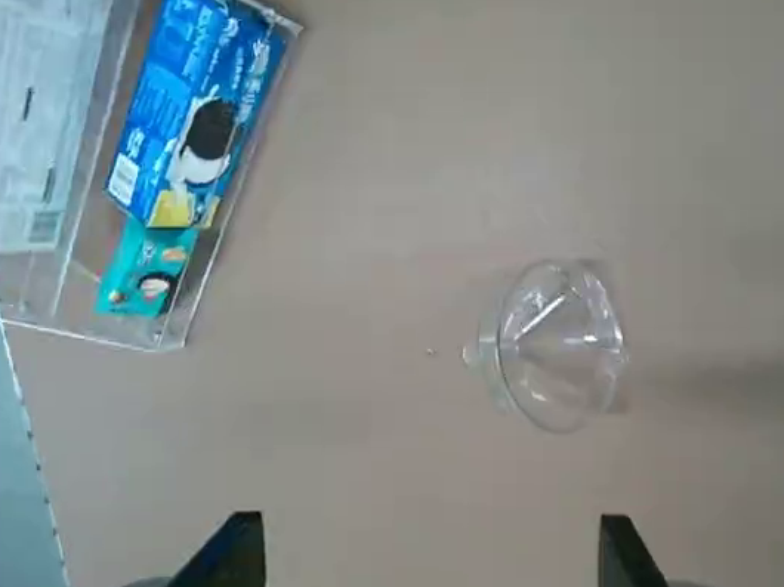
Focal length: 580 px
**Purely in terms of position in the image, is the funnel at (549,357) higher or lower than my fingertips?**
higher

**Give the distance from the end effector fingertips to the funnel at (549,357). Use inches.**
around 11.2 in

